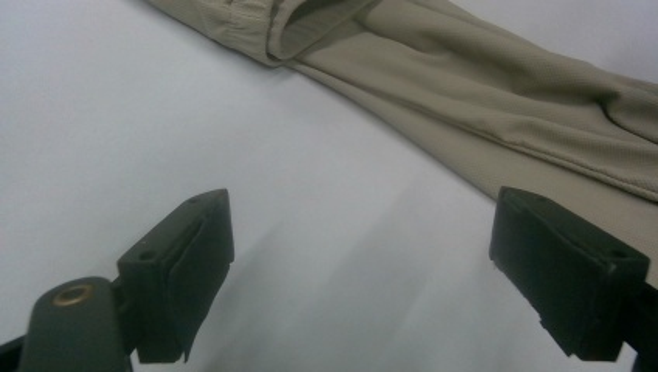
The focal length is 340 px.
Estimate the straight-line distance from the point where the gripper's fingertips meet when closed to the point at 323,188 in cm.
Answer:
2.5

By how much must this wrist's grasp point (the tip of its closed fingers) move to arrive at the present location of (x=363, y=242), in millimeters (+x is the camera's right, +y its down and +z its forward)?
(3, 14, 11)

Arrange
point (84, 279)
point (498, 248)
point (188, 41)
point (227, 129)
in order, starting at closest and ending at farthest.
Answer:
point (84, 279) → point (498, 248) → point (227, 129) → point (188, 41)

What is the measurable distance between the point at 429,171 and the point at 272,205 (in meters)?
0.068

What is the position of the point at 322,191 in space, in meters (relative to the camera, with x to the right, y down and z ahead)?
(-0.002, 0.002, 0.133)

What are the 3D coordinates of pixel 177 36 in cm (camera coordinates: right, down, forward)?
(-7.8, -7.8, 17.3)

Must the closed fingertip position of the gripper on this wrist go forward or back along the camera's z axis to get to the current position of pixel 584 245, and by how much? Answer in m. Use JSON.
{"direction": "back", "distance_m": 0.047}

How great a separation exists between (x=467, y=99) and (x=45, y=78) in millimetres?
195

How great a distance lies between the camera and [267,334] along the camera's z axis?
4.04 inches

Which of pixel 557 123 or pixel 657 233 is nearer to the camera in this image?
pixel 657 233

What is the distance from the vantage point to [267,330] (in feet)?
0.339

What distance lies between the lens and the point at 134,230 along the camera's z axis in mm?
115

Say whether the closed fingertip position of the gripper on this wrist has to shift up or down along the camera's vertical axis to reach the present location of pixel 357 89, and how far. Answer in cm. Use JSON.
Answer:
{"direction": "up", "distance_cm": 5.3}

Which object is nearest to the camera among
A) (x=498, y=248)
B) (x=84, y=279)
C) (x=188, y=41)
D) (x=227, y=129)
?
(x=84, y=279)

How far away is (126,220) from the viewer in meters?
0.117

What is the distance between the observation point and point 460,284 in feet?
0.391

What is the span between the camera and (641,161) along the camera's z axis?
145mm

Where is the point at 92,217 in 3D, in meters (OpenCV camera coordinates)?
(-0.082, 0.011, 0.116)

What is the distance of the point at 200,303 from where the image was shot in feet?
0.243

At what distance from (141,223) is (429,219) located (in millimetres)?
106

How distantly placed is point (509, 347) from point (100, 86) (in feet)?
0.634

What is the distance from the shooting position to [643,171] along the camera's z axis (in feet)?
0.475

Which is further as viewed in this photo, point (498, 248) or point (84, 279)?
point (498, 248)

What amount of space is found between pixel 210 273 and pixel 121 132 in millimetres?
91

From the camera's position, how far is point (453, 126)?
6.17 inches

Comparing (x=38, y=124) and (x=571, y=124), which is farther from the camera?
(x=571, y=124)

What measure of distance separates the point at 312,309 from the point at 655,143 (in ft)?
0.597
